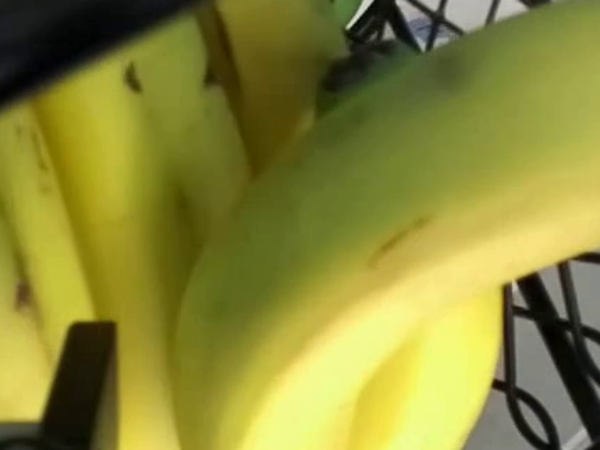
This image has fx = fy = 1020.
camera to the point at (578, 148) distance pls 141 millimeters.
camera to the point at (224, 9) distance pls 194 millimeters.
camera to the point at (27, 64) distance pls 64 millimeters.
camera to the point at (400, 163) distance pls 150 millimeters.
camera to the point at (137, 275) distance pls 194 millimeters.
